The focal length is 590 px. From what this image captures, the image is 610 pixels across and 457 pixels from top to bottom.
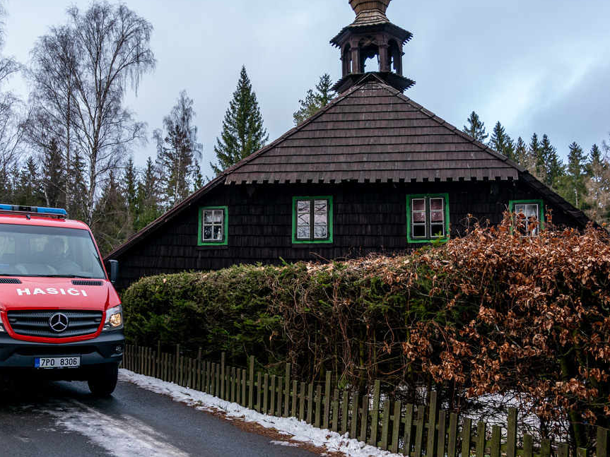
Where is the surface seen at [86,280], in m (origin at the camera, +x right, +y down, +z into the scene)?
(-3.01, 0.71, 7.98)

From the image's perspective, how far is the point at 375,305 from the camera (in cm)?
602

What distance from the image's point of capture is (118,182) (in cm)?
3299

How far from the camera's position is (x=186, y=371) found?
9.09m

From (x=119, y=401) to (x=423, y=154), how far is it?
418 inches

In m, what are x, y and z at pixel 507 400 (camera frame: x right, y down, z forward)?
(1.78, 1.52, 5.33)

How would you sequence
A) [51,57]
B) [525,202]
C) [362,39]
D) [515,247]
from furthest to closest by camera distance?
[51,57]
[362,39]
[525,202]
[515,247]

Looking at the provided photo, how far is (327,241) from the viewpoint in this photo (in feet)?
53.6

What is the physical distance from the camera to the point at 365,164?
15.9 metres

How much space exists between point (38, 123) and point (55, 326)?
83.2 ft

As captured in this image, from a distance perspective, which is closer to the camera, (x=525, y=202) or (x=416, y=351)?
(x=416, y=351)

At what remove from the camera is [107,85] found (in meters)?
28.5

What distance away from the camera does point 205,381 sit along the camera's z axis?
8.64 metres

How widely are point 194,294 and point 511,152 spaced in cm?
6861

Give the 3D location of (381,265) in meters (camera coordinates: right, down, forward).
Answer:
(0.78, 0.38, 6.16)

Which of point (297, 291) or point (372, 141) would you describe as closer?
point (297, 291)

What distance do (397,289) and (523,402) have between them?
1.51 m

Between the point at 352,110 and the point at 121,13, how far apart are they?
1720 cm

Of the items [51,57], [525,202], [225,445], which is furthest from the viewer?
[51,57]

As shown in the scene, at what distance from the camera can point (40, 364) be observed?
6970 mm

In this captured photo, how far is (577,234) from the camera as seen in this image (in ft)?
16.4

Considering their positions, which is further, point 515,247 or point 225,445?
point 225,445

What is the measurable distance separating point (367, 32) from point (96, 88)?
1481 centimetres
